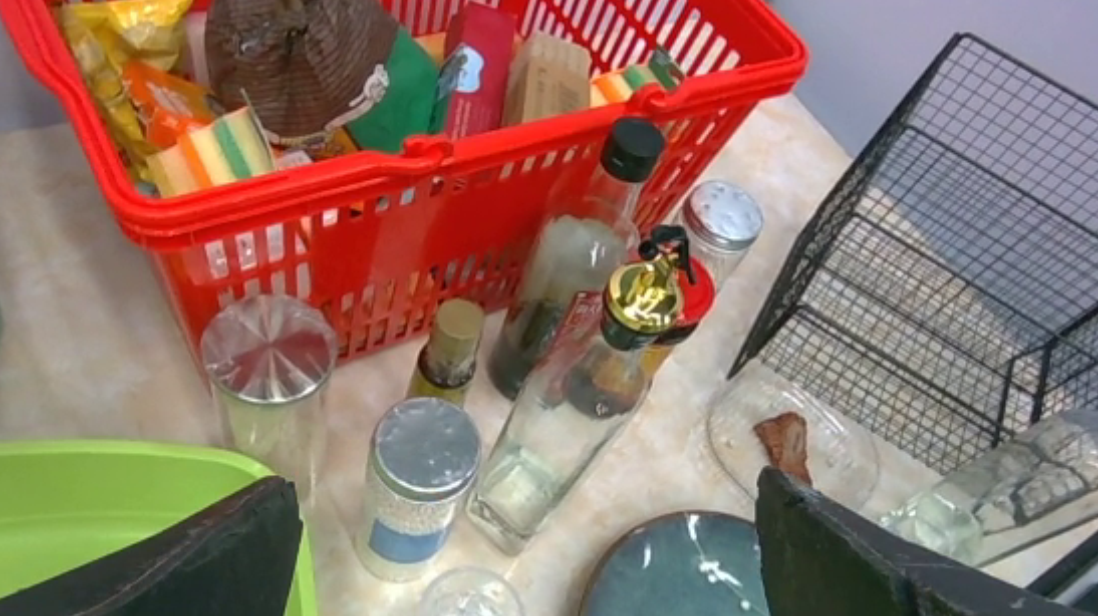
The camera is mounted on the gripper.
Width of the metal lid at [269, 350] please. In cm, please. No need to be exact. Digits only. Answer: 7
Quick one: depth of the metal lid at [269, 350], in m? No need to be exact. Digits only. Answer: 0.41
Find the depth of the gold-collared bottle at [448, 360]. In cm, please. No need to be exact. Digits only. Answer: 46
